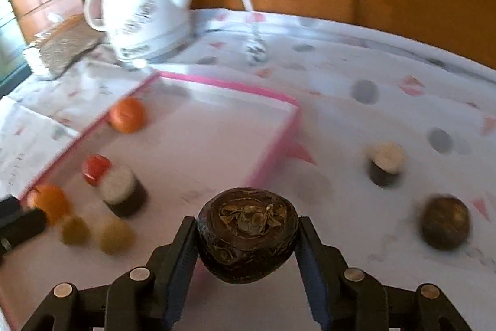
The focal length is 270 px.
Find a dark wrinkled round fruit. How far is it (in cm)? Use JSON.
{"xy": [248, 235], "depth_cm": 9.7}
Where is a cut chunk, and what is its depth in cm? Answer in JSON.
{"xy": [385, 164], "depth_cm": 19.0}
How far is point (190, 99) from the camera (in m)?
0.30
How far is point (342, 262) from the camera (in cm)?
8.5
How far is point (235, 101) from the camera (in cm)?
27.0
